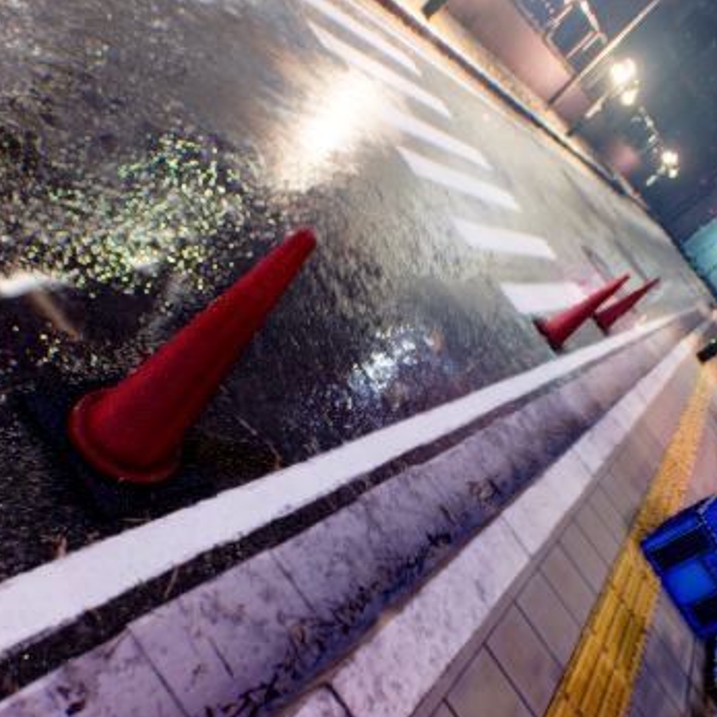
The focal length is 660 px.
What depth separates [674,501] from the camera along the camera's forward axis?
486cm

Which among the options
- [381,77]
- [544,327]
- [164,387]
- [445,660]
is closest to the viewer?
[164,387]

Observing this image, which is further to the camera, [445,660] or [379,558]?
[379,558]

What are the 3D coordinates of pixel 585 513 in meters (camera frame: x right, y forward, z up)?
(1.25, 3.43, -0.85)

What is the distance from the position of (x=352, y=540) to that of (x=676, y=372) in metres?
8.03

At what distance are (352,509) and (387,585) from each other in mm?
317

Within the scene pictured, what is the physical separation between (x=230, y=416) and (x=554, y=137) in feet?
58.5

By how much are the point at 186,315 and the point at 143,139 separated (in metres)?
1.02

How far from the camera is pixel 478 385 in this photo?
13.4ft

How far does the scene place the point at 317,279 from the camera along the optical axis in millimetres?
3442

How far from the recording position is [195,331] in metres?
1.65

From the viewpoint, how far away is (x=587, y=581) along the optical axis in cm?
293

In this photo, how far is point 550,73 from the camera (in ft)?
64.8

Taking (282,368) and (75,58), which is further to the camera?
(75,58)

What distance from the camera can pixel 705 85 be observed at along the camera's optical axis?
118 feet

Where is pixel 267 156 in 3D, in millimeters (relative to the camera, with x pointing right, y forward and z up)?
(-487, 3989, 1096)

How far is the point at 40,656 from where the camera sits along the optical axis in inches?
54.7

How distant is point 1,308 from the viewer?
1964 mm

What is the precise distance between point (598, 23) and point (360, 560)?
2634 cm

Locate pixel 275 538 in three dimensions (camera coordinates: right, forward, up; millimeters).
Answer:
(-259, 2073, -580)

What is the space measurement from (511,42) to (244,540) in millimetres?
17598

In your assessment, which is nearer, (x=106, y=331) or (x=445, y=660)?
(x=445, y=660)

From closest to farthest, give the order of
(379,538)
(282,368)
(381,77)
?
(379,538) → (282,368) → (381,77)
